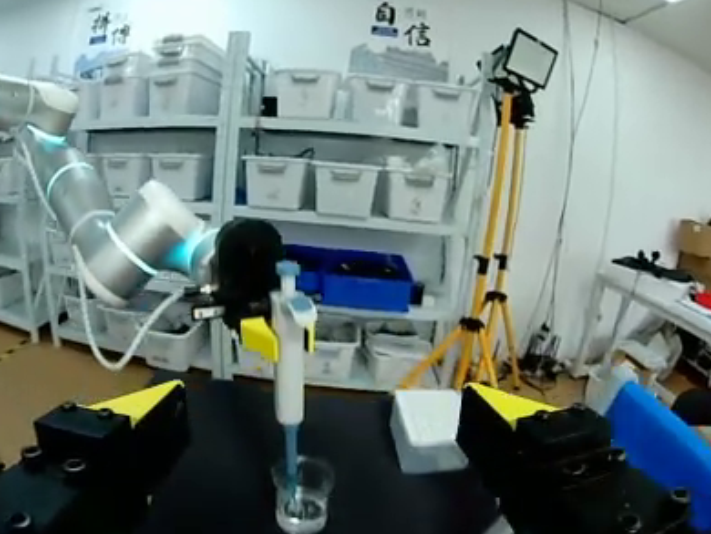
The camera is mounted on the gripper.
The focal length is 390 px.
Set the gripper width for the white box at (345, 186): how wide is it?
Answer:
Probably around 0.250 m.
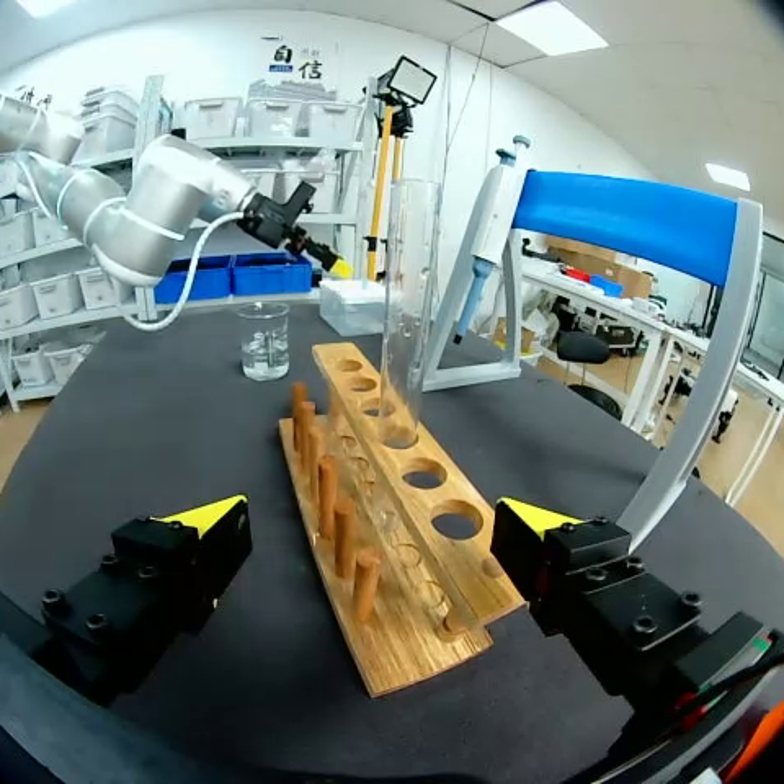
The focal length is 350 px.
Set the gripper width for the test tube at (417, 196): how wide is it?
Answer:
Probably around 0.020 m.
